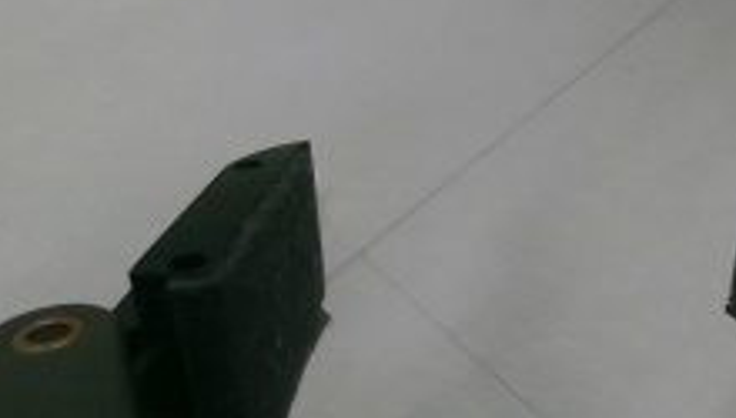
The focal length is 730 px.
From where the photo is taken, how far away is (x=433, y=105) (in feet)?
0.638

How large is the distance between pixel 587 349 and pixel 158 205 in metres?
0.105

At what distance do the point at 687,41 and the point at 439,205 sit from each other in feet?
0.306

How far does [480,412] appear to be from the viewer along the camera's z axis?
5.76 inches

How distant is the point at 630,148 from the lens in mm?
183

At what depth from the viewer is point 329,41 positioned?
21.0cm

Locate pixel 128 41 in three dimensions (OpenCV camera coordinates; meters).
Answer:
(-0.063, -0.045, 0.213)

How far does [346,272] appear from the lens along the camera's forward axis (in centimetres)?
16.8

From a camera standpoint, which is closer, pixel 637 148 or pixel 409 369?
pixel 409 369

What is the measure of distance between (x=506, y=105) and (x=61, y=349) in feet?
0.455

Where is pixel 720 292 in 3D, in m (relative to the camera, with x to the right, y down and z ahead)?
(0.082, 0.019, 0.158)

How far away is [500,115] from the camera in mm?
191

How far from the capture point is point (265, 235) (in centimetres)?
9.5

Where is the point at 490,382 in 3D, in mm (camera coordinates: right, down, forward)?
(26, 37, 150)

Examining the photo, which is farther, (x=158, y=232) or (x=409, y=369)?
(x=158, y=232)

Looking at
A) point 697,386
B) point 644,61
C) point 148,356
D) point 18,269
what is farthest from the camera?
point 644,61

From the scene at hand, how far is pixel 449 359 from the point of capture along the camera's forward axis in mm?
154

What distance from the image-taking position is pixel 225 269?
0.273ft

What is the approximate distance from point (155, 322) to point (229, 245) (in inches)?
0.46

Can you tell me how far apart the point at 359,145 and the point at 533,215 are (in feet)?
0.157

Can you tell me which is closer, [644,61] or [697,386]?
[697,386]

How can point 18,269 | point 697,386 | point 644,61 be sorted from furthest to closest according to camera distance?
point 644,61
point 18,269
point 697,386

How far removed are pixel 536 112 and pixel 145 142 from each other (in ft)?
0.327
